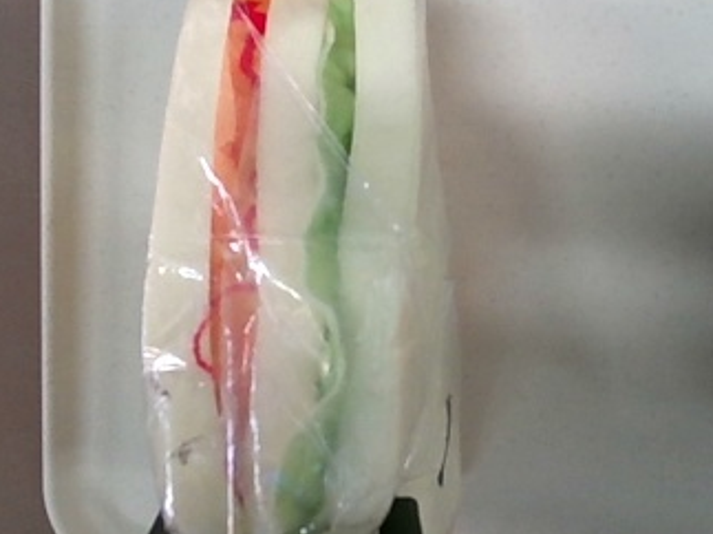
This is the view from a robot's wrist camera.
Give the depth of the tray at (694, 18) relative to the camera. No need to be exact. Spell it out.
Nineteen centimetres.
Give the depth of the sandwich at (292, 281) relative to the camera. No need to be exact. Spell it out.
Fourteen centimetres.
Give the depth of the spot at pixel (601, 104) relative to the camera. No need to be exact. Spell it out.
Twenty centimetres.
Give the depth of the spot at pixel (517, 462) relative to the camera. No need to be exact. Spell it out.
Twenty-three centimetres.
Give the depth of the spot at pixel (387, 367) relative to the camera. No need to be exact. Spell it out.
Fifteen centimetres.
Give the depth of the spot at pixel (382, 318) relative to the camera. No need to be exact. Spell it out.
Fifteen centimetres.
Work out whether the spot at pixel (137, 31) or the spot at pixel (327, 482) is the more distant one.
The spot at pixel (137, 31).
